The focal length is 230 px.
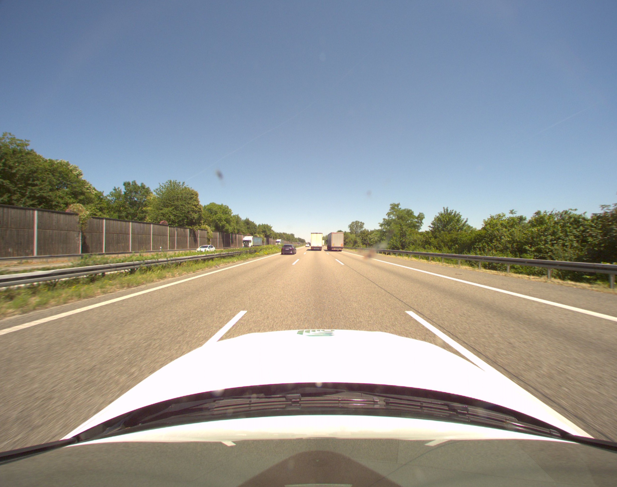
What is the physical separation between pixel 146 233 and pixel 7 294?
3746cm

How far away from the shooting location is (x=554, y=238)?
46.2 ft

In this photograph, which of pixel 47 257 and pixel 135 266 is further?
pixel 47 257

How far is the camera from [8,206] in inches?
941

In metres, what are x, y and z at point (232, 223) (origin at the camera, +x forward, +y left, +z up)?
(73.42, 25.55, 5.92)

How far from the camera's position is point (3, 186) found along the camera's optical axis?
22.5 m

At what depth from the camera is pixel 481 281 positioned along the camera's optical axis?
9.11 metres

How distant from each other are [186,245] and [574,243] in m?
57.2

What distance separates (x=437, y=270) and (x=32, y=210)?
119 ft

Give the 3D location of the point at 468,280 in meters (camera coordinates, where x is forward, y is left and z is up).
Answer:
(9.20, -6.20, -1.53)

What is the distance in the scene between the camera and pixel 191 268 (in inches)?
510

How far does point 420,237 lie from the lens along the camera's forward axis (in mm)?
32970

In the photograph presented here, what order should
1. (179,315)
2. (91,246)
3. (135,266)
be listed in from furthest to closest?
1. (91,246)
2. (135,266)
3. (179,315)

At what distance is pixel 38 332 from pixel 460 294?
9.57m

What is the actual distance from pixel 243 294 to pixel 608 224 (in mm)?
16093

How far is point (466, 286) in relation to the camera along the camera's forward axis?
26.7 ft

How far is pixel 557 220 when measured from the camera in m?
14.8

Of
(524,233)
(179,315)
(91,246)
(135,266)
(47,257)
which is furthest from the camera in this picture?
(91,246)

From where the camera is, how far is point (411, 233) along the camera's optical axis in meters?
34.5

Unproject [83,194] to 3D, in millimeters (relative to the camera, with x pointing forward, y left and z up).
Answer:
(48997, 48586, 9951)

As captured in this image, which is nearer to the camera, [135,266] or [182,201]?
[135,266]

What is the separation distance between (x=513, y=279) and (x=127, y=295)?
14184mm

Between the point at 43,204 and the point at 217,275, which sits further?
the point at 43,204
